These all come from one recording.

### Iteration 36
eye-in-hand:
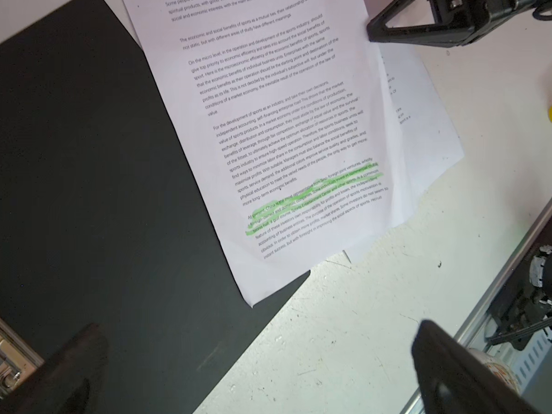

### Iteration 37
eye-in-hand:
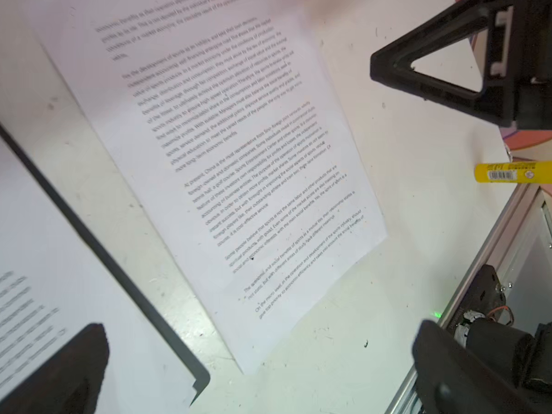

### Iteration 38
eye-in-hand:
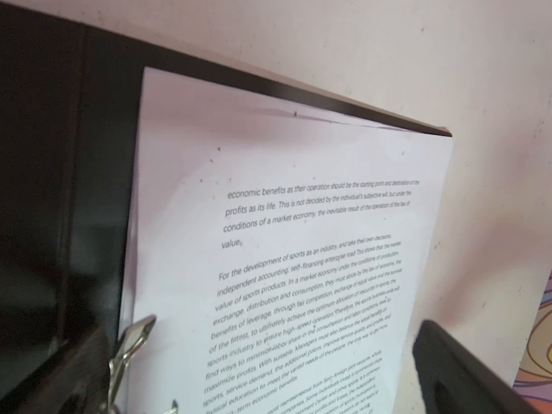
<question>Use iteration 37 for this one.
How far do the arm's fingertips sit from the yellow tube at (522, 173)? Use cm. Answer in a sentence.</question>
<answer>The gap between the jaw tips and the yellow tube at (522, 173) is about 44.1 cm.</answer>
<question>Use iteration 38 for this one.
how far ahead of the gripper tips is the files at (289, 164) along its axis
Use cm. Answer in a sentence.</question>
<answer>Along where the gripper points, the separation between its tips and the files at (289, 164) is 6.4 cm.</answer>

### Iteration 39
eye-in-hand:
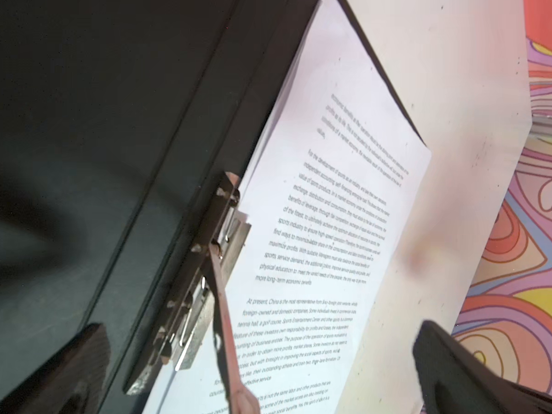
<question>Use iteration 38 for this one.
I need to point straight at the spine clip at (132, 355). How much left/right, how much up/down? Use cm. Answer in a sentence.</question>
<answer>To face the spine clip at (132, 355) head-on, the hand should translate 4.4 cm left and 2.2 cm down.</answer>

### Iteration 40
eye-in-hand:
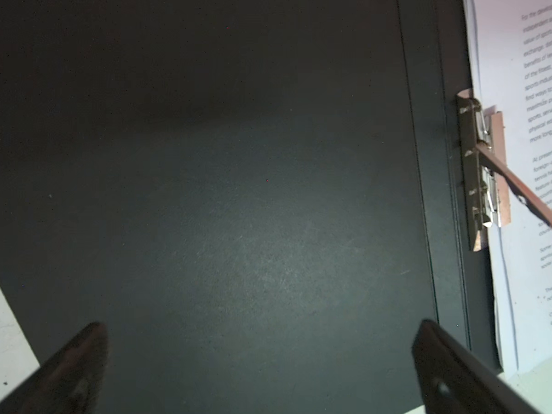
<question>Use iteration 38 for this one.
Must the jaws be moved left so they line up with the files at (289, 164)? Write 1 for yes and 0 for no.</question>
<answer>0</answer>
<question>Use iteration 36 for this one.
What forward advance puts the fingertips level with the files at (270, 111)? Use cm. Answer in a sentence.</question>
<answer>Along the gripper's pointing direction, the files at (270, 111) lie ahead of the fingertips by 22.8 cm.</answer>
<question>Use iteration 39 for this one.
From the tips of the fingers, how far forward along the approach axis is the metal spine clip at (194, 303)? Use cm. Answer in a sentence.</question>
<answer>Along the gripper's pointing direction, the metal spine clip at (194, 303) lies ahead of the fingertips by 4.1 cm.</answer>
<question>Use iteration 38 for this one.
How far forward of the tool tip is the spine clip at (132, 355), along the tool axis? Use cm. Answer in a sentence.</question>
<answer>Along the gripper's pointing direction, the spine clip at (132, 355) lies ahead of the fingertips by 1.2 cm.</answer>
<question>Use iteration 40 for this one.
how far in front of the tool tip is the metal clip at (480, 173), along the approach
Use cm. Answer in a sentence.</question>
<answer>The forward offset of the metal clip at (480, 173) from the gripper's fingertips along the gripper's axis is 11.0 cm.</answer>
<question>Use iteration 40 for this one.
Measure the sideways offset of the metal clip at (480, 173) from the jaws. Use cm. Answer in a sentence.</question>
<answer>For the fingers to line up with the metal clip at (480, 173), the hand should shift 14.5 cm right.</answer>
